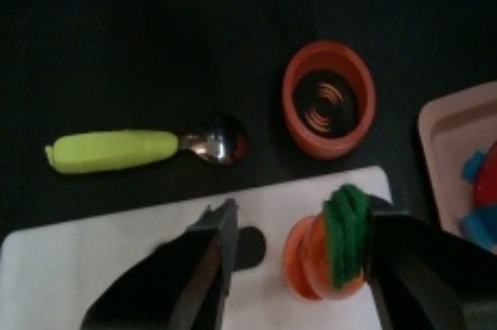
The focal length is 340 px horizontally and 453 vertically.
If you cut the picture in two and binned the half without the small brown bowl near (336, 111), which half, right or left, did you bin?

Left

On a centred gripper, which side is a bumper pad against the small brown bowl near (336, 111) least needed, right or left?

Left

